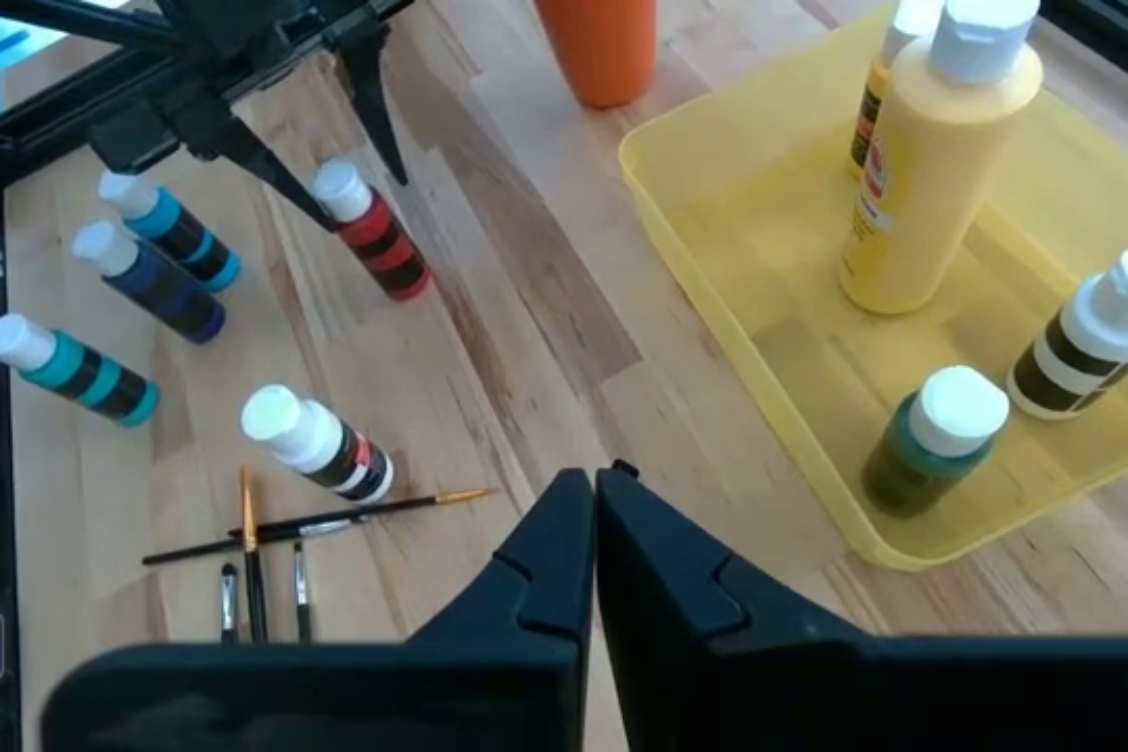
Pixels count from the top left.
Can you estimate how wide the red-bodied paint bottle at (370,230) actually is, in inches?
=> 1.2 inches.
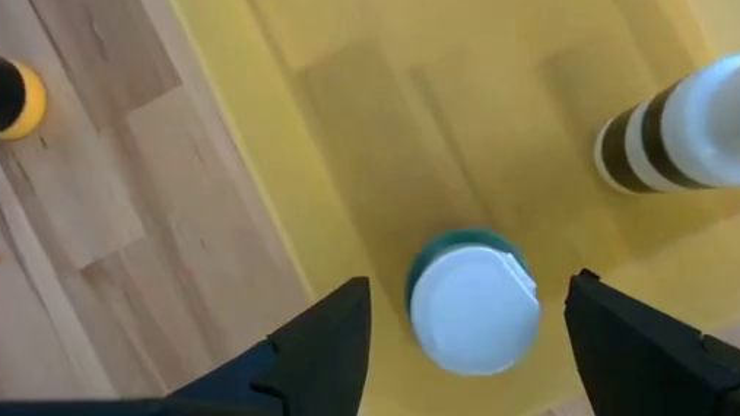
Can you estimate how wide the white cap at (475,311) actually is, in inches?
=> 1.0 inches.
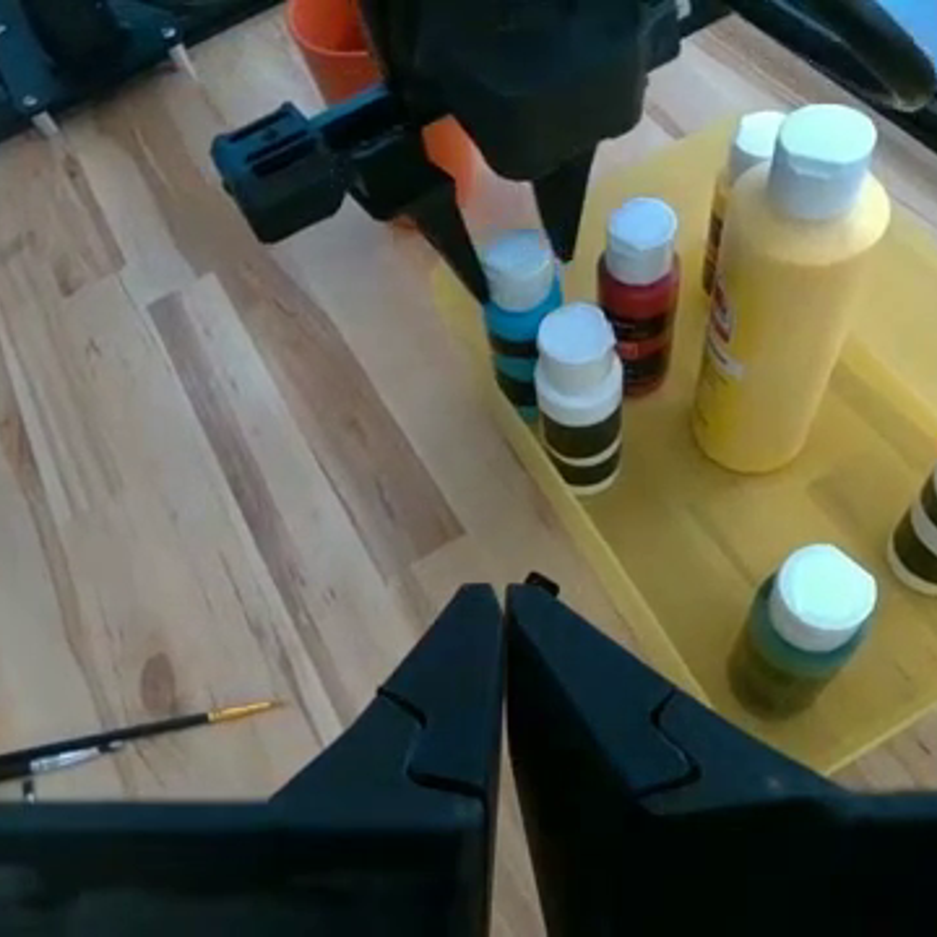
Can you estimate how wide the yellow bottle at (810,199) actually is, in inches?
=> 1.8 inches.
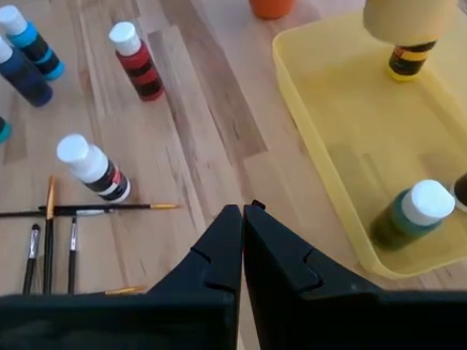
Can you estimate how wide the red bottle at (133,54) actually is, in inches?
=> 1.2 inches.
